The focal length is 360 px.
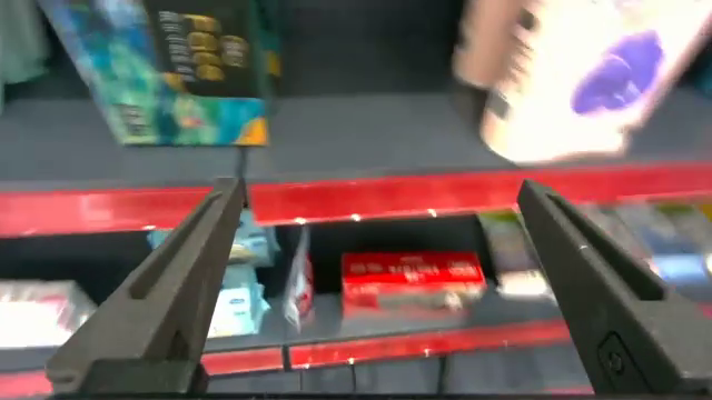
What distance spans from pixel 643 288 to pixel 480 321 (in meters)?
0.653

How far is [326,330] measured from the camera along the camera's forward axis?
26.02 inches

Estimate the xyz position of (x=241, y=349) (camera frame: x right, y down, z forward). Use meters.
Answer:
(-0.191, 0.240, 0.625)

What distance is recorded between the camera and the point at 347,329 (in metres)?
0.664

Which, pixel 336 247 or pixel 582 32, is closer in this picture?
pixel 582 32

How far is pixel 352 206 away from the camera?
35.5cm

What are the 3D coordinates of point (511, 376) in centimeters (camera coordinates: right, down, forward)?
(42.4, 45.6, 99.8)

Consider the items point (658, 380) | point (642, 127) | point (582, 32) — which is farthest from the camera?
point (642, 127)

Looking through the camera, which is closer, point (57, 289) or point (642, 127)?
point (642, 127)

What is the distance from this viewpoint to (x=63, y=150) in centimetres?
34.6

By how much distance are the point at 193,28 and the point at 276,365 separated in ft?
1.840

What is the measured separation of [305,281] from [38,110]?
1.292ft

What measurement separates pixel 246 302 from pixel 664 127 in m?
0.607

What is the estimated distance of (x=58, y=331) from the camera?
611 mm

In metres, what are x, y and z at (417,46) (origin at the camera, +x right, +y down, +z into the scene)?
(0.092, -0.236, 0.534)

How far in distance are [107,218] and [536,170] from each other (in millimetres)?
407

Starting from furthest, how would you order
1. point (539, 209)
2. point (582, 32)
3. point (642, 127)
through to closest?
point (642, 127) → point (582, 32) → point (539, 209)

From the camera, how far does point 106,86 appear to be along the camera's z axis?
12.05 inches

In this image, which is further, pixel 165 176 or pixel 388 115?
pixel 388 115

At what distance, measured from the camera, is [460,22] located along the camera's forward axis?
0.532 m

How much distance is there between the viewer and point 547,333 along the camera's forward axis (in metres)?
0.712

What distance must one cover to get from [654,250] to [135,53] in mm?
1021

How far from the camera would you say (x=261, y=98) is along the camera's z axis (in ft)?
1.089
